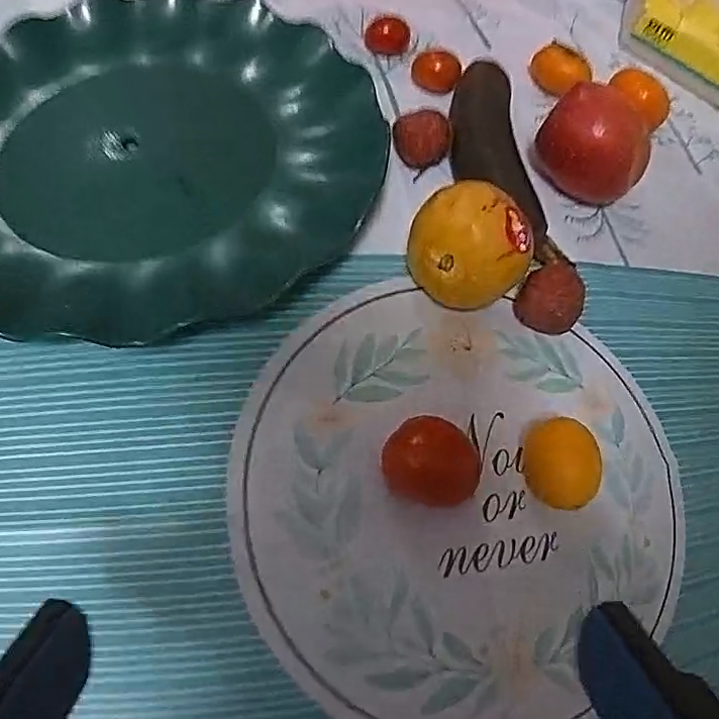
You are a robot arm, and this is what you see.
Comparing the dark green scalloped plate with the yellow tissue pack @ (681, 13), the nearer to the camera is the dark green scalloped plate.
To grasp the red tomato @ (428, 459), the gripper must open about 3.6 cm.
